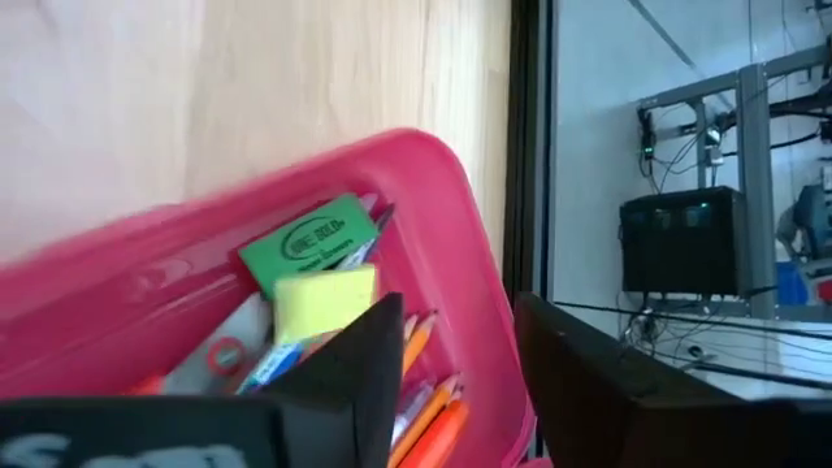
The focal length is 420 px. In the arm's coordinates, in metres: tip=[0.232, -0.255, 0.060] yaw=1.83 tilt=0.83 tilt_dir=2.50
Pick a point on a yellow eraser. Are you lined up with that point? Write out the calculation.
Yellow eraser: at (321, 299)
Going straight down, the gripper lands at: (361, 301)
Gap right in the image ~ -0.014 m
Gap up in the image ~ 0.001 m
Image right, in the arm's axes = (cos(yaw), sin(yaw)) = (cos(1.83), sin(1.83)) = (-0.256, 0.967)
Image up, in the arm's axes = (-sin(yaw), cos(yaw)) = (-0.967, -0.256)
Move = gap right * image right + gap up * image up = -0.014 * (-0.256, 0.967) + 0.001 * (-0.967, -0.256) = (0.003, -0.014) m
New position = tip + move = (0.232, -0.255) + (0.003, -0.014) = (0.235, -0.269) m
Distance to move = sqrt(0.003**2 + (-0.014)**2) = 0.014 m
Lined up (within 0.02 m)? 0.014 < 0.02, so yes
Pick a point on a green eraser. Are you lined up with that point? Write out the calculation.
Green eraser: at (310, 242)
Going straight down, the gripper lands at: (361, 301)
Gap right in the image ~ -0.015 m
Gap up in the image ~ 0.020 m
Image right, in the arm's axes = (cos(yaw), sin(yaw)) = (cos(1.83), sin(1.83)) = (-0.256, 0.967)
Image up, in the arm's axes = (-sin(yaw), cos(yaw)) = (-0.967, -0.256)
Move = gap right * image right + gap up * image up = -0.015 * (-0.256, 0.967) + 0.020 * (-0.967, -0.256) = (-0.015, -0.020) m
New position = tip + move = (0.232, -0.255) + (-0.015, -0.020) = (0.217, -0.275) m
Distance to move = sqrt((-0.015)**2 + (-0.020)**2) = 0.025 m
Lined up (within 0.02 m)? 0.025 >= 0.02, so no
